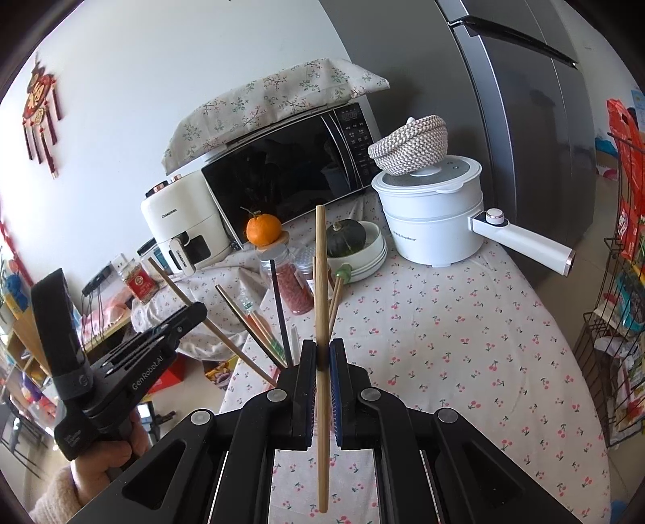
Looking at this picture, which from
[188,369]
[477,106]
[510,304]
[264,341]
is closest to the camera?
[264,341]

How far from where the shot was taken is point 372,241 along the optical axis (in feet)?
1.75

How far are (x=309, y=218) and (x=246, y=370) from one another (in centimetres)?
44.6

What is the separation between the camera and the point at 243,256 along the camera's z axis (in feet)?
2.27

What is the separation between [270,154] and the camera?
54.7 cm

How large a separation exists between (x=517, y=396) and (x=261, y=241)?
55.6 centimetres

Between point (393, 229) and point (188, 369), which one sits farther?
point (188, 369)

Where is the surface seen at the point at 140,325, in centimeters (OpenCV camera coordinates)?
(-62.3, 14.4, 66.7)

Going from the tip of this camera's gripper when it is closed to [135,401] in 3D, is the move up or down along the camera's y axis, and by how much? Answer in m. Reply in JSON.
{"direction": "down", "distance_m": 0.034}

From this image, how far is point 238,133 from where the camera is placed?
1.577 feet

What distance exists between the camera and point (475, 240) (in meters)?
0.42

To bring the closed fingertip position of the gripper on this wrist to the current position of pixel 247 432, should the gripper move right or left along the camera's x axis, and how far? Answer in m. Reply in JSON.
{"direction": "left", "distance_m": 0.023}

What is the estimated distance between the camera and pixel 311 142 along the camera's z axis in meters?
0.55

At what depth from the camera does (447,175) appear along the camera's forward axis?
390 millimetres

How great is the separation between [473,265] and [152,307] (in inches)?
35.66

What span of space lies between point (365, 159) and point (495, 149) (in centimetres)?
34.4

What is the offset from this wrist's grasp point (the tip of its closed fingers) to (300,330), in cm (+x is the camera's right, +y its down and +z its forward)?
(-4.8, 5.7, 35.5)

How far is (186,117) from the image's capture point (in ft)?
1.40

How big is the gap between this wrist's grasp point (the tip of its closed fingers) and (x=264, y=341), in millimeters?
185

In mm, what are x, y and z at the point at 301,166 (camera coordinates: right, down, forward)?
(-58, -299, 583)

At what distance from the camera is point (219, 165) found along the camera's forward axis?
523mm

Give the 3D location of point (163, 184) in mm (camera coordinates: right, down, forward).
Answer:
(-507, -312, 620)

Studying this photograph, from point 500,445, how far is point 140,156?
125.5 cm

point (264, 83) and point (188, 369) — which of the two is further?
point (188, 369)

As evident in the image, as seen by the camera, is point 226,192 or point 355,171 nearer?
point 226,192

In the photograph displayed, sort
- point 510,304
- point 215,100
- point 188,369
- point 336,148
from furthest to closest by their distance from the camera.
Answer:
point 188,369
point 336,148
point 215,100
point 510,304

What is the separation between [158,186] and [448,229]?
0.80 metres
